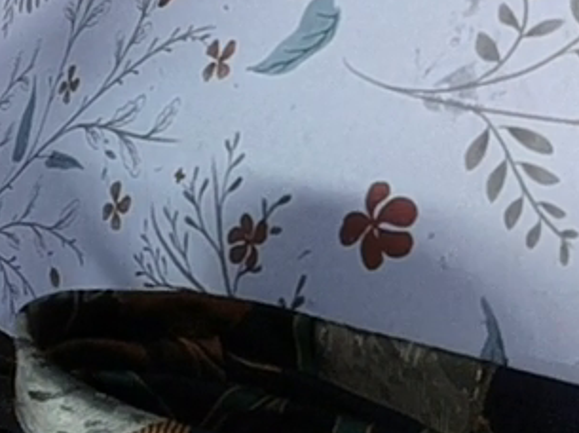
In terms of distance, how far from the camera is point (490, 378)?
0.327 ft

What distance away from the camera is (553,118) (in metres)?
0.10

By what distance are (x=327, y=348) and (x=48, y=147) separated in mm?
149

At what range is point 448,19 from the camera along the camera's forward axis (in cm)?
11.9

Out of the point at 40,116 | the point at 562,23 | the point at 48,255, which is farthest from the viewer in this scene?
the point at 40,116

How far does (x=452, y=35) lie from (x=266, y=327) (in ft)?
0.22

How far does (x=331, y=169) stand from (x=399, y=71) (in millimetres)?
25

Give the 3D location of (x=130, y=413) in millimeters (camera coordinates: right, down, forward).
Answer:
(-23, 28, 88)

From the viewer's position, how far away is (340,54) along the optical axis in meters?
0.14

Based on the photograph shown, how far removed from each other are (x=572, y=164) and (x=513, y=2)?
0.03 meters

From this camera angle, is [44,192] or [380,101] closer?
[380,101]

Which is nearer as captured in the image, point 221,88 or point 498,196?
point 498,196

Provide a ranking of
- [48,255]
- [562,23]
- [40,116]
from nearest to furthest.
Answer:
[562,23]
[48,255]
[40,116]

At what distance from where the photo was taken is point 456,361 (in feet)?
0.34

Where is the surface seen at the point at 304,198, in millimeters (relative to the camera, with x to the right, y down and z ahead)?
(3, -4, 137)

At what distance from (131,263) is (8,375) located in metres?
0.05

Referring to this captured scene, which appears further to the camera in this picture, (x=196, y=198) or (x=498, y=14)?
(x=196, y=198)

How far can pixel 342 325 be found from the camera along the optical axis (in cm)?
12.2

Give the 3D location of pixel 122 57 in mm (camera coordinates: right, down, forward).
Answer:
(-53, -51, 197)

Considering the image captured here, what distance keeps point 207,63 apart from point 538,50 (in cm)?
9.0

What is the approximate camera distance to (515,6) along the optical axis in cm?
10.9

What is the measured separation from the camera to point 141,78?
0.615 feet

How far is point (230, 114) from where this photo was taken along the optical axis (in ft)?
0.52
